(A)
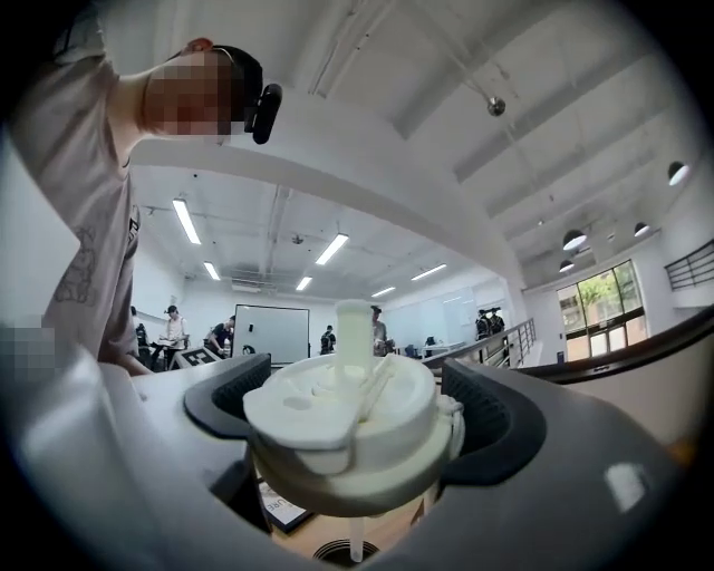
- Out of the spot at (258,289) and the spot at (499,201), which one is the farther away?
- the spot at (258,289)
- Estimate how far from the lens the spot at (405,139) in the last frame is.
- 1.8 m
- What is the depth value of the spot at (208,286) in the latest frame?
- 4.5 m
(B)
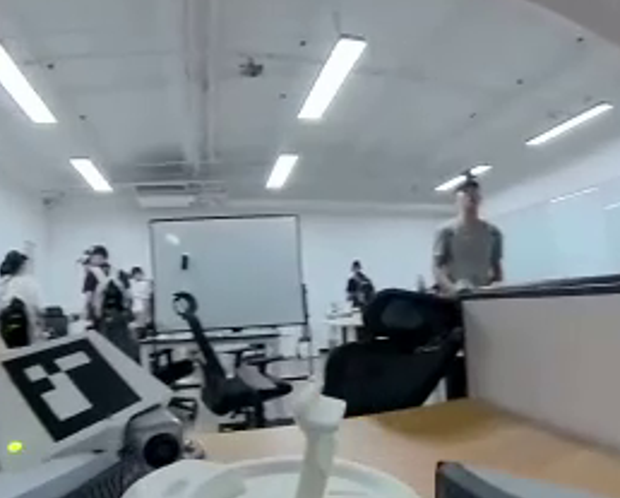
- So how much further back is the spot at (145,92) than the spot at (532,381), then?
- 2.9 m
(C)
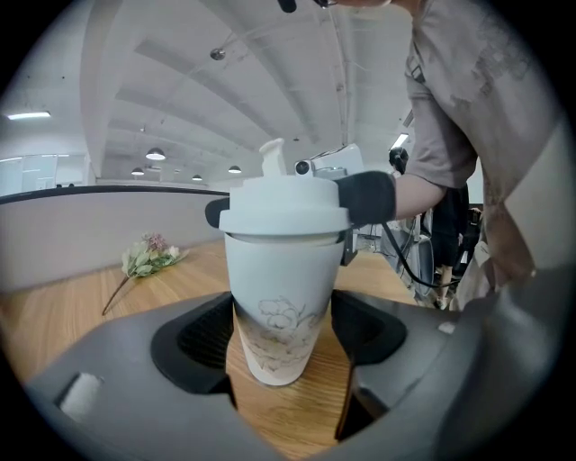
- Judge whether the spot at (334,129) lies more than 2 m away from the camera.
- yes
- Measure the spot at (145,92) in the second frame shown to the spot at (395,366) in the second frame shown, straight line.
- 3.8 m
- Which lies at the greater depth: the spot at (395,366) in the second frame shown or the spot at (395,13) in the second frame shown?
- the spot at (395,13) in the second frame shown
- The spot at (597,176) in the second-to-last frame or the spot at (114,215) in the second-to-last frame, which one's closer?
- the spot at (597,176) in the second-to-last frame
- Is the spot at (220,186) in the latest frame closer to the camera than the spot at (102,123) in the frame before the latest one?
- no
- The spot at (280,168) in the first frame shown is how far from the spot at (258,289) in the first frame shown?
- 5.3 m
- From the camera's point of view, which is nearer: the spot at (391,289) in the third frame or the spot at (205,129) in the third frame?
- the spot at (391,289) in the third frame
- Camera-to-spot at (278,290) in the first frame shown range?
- 5.6 m
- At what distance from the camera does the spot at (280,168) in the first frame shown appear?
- 0.9 m
